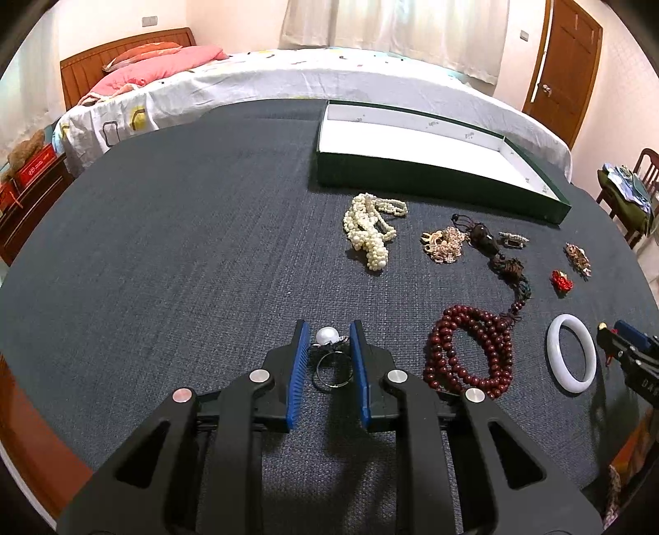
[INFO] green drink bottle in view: NO
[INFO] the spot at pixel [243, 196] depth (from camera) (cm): 21.4
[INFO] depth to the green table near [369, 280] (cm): not visible
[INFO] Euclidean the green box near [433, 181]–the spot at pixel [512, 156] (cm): 27.1
